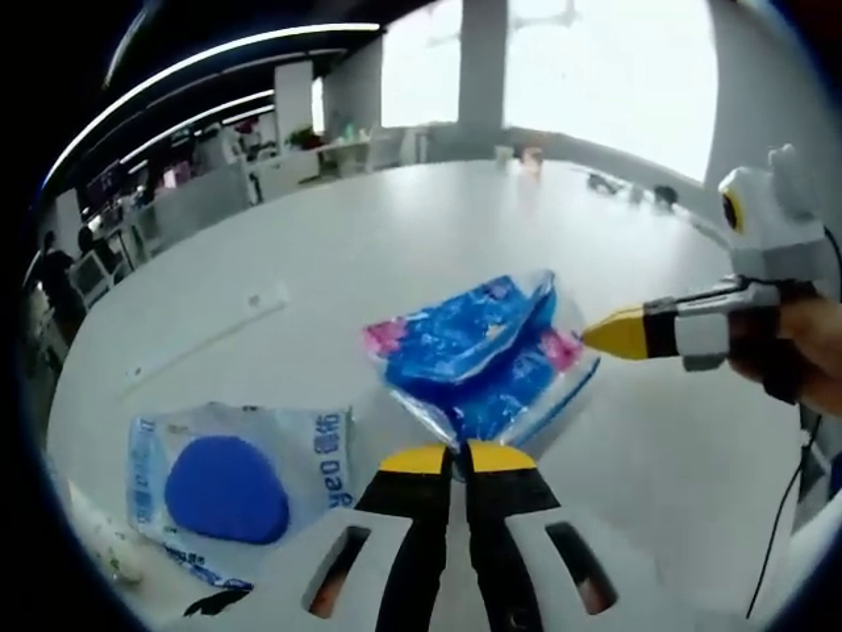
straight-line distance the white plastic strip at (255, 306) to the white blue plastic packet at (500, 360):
27.5 centimeters.
